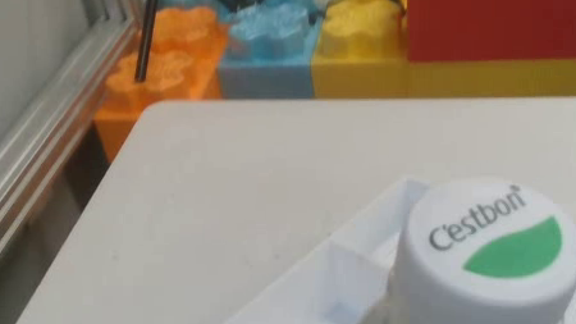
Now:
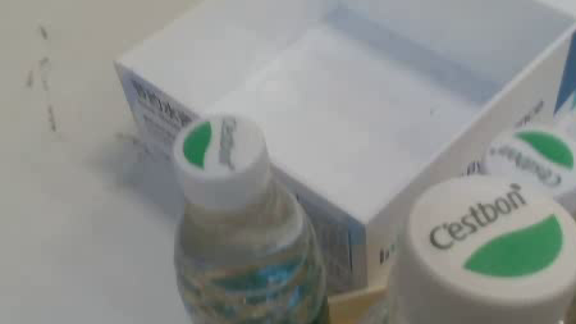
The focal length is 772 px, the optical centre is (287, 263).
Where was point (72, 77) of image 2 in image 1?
out of view
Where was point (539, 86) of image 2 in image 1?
out of view
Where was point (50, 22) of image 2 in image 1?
[83, 321]
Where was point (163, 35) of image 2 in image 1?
out of view
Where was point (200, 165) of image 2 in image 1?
out of view
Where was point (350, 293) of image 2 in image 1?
out of view
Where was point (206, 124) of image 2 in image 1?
out of view
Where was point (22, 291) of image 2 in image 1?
out of view
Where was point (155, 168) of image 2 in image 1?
out of view
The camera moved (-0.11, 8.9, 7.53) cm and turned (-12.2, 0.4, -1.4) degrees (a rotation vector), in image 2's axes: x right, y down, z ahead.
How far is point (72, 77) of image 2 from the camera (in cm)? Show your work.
In image 1: out of view, so can't triangulate
Depth by eye ≈ 57.3 cm
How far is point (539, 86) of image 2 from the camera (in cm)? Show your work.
In image 1: out of view, so can't triangulate
Depth by eye ≈ 44.4 cm
